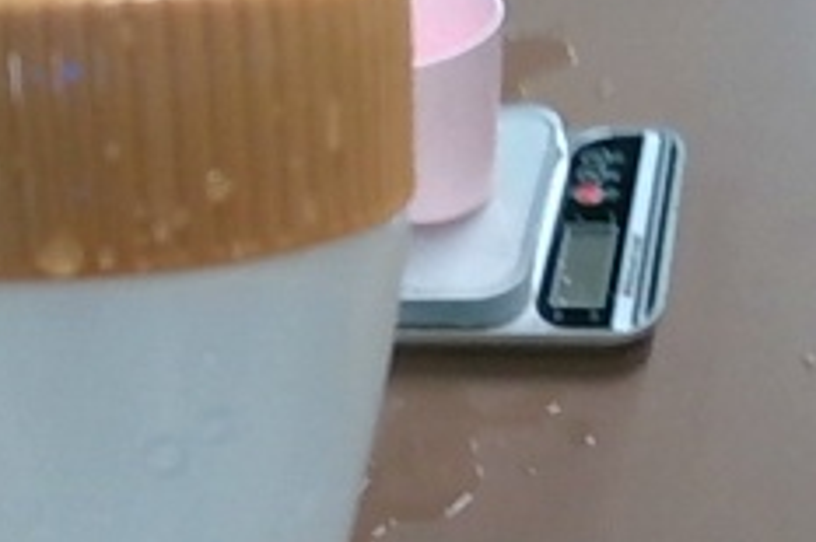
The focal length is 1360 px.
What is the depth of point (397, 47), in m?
0.096
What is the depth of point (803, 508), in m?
0.478
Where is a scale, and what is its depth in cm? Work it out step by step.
Location: (558, 264)
Opposite edges: (437, 224), (675, 230)
Apparent size = √((675 − 437)² + (230 − 224)²) = 238 px
True size ≈ 10.0 cm
Depth = focal length × true size ÷ apparent size = 1360 × 10.0 ÷ 238 = 57.1 cm
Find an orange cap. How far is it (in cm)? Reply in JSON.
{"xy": [85, 89], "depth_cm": 8.6}
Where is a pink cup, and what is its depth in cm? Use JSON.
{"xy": [457, 12], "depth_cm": 54.4}
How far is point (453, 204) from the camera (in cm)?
57.8
